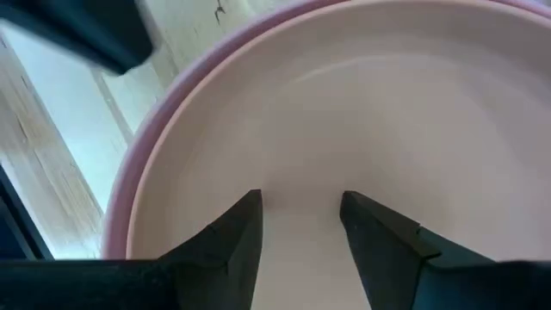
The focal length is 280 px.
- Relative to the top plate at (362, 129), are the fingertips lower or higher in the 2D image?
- In the 2D image, the fingertips appear lower than the top plate at (362, 129).
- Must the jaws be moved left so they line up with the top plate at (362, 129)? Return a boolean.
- false
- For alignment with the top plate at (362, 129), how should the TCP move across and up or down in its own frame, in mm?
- The gripper should go 25 millimeters to the right and 24 millimeters up.
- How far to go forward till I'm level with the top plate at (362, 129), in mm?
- About 21 millimeters, forward only.
